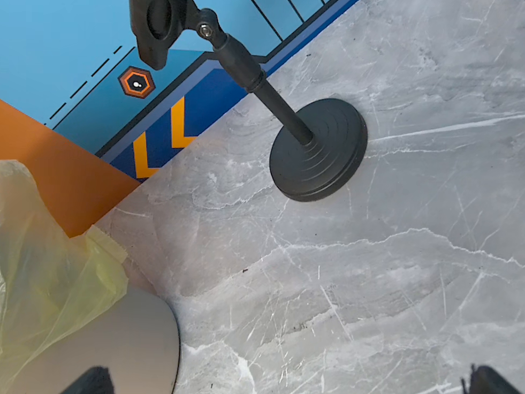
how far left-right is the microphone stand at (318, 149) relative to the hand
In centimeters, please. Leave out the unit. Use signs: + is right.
3.4
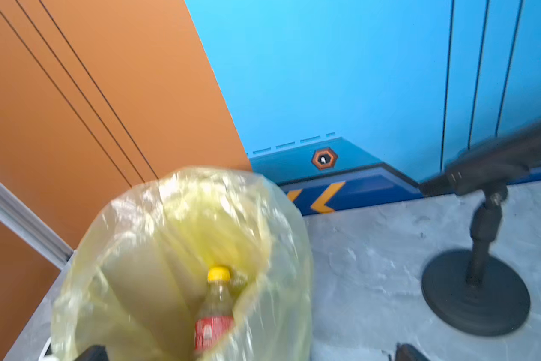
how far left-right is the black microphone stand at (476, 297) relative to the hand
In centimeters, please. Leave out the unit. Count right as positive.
29.1
